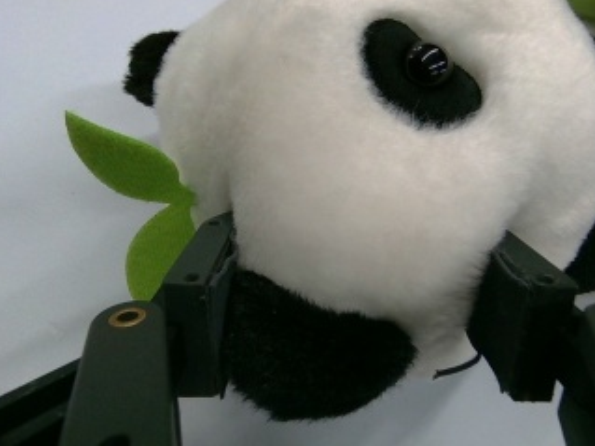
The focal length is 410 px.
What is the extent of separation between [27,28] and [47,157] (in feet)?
0.235

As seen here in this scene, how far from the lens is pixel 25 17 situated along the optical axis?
0.603 feet

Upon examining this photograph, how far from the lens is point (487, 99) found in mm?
90

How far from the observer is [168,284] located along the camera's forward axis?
0.235ft

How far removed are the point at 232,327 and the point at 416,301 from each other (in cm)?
3.9

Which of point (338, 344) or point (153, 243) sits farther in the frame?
point (153, 243)

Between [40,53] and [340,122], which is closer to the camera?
[340,122]

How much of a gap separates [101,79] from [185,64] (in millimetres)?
95

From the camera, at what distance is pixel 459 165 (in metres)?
0.095

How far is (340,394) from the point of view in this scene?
0.099m

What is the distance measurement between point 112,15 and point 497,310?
8.50 inches

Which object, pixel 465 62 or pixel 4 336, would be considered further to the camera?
pixel 4 336

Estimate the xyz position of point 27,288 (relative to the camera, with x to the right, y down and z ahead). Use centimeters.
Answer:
(-8.4, 2.0, 12.9)

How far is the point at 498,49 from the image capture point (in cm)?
8.4

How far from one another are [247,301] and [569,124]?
0.297 ft

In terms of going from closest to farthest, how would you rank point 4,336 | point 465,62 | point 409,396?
point 465,62, point 4,336, point 409,396

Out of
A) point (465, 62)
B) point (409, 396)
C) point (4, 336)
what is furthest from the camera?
point (409, 396)

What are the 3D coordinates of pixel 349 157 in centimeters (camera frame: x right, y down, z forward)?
(1.2, -1.5, 9.4)

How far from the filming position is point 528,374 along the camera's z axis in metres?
0.071

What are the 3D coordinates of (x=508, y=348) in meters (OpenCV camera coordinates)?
(0.039, 0.023, 0.073)

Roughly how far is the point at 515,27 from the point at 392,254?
5.6 cm

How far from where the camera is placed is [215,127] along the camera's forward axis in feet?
0.314

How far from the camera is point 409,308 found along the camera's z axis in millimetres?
84
